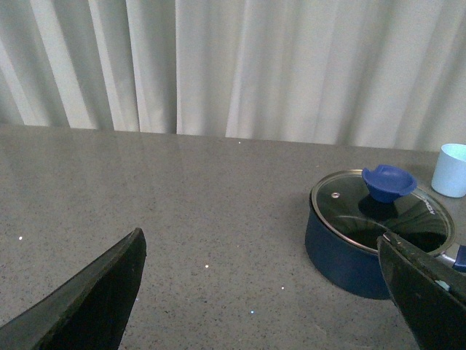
What's the approach distance from the fingertips to the pot seen at [349, 254] (centimetres)? 16.4
Do we move right or left to line up with the pot seen at [349, 254]? right
